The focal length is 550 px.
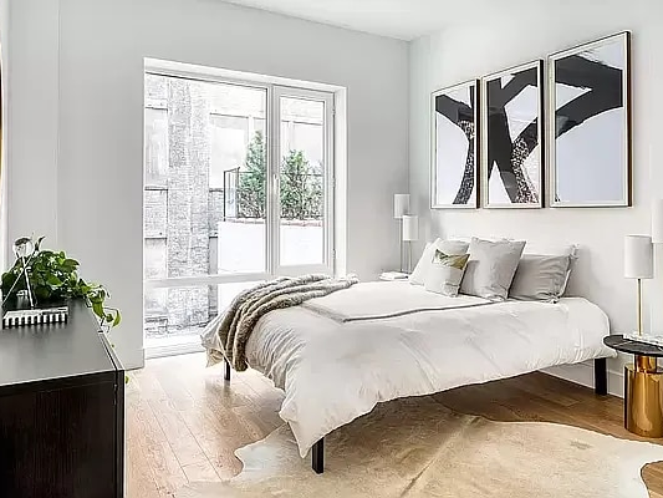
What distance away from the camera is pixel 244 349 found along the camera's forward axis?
3.22 meters

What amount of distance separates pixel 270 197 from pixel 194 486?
307 cm

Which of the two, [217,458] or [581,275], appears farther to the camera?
[581,275]

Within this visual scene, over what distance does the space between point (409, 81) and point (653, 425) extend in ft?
12.6

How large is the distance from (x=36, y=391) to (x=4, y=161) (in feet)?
7.53

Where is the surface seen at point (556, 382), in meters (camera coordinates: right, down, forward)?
(1.60, 0.95, 3.89)

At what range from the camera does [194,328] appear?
4894 mm

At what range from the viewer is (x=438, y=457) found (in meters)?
2.67

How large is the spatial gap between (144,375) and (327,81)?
2.99 m

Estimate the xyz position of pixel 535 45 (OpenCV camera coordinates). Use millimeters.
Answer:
(1538, -1533, 4131)

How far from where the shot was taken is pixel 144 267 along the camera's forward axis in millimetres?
4604

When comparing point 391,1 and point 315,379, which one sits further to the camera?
point 391,1

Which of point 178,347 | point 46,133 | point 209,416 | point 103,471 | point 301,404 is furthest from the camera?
point 178,347

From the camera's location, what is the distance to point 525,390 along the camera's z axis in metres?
3.73

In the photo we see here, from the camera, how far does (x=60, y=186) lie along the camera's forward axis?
4032 millimetres

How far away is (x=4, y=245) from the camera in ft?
11.1

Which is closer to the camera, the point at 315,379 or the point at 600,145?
the point at 315,379

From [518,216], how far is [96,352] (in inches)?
135

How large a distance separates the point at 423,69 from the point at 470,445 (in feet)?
12.3

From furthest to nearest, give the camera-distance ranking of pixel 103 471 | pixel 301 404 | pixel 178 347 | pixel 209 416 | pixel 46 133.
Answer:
pixel 178 347 → pixel 46 133 → pixel 209 416 → pixel 301 404 → pixel 103 471

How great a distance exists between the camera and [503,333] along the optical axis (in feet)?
10.1

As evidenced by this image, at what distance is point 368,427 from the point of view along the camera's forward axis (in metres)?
3.04

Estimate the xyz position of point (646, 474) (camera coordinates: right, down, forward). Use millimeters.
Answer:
(1426, 1023, 2467)
